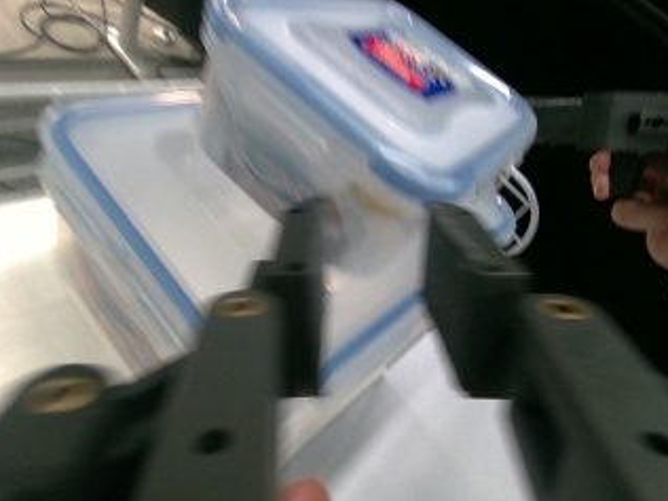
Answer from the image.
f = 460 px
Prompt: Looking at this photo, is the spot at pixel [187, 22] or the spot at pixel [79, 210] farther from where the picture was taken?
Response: The spot at pixel [187, 22]

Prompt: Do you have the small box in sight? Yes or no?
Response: Yes

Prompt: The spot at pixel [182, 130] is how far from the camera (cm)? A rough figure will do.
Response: 17 cm

